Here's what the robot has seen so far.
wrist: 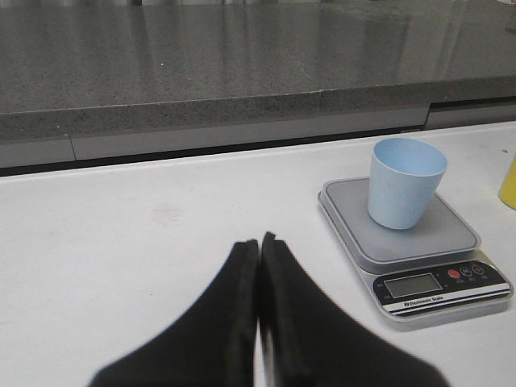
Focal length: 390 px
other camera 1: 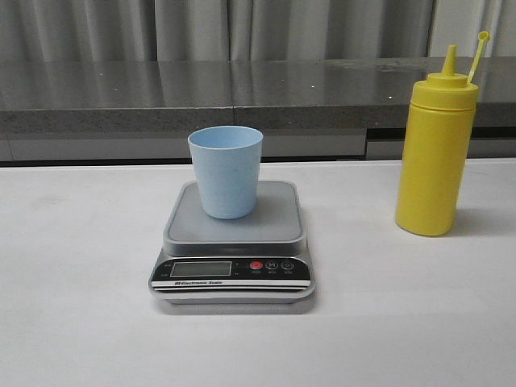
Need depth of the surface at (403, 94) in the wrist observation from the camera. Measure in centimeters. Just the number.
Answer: 65.4
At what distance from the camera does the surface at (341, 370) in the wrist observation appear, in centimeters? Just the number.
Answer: 5.9
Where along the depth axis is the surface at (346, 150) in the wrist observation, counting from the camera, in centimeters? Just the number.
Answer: 65.2
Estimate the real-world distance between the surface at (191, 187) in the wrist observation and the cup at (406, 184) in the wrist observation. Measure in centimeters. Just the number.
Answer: 29.4
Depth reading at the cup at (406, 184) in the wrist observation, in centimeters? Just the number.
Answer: 39.4
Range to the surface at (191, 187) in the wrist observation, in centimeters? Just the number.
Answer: 56.0
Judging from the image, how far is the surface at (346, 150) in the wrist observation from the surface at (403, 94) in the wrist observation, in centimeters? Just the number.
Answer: 13.1
